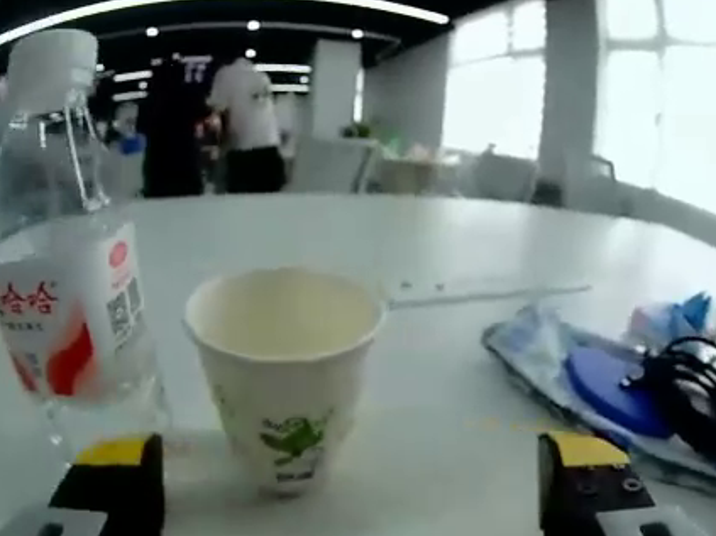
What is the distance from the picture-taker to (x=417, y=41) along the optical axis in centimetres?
462.4

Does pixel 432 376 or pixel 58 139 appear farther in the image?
pixel 432 376

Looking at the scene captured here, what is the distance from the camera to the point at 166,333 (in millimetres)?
235

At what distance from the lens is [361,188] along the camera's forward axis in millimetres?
1674

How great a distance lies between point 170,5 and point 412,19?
332.8 centimetres

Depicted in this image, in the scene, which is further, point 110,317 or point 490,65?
point 490,65

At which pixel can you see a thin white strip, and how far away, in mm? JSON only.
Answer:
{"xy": [469, 295], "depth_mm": 344}

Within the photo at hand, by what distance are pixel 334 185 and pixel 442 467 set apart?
4.948 ft

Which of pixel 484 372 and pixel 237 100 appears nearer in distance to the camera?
pixel 484 372

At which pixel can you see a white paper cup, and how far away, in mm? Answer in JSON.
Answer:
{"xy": [283, 381], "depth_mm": 98}

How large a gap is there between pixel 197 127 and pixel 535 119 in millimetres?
2860

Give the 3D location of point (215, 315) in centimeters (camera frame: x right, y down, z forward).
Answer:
(-5.4, 1.8, 12.9)

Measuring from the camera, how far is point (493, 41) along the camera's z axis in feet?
10.539

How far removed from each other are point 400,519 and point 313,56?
19.392 ft

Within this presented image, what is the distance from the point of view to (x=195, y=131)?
1967 mm

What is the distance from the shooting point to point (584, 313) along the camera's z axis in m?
0.319

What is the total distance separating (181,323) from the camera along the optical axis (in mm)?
251

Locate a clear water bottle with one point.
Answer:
[63,296]

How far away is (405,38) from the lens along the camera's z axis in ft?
15.827

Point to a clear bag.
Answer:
(532,345)

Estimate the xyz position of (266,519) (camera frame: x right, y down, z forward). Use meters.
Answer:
(-0.036, 0.100, 0.114)
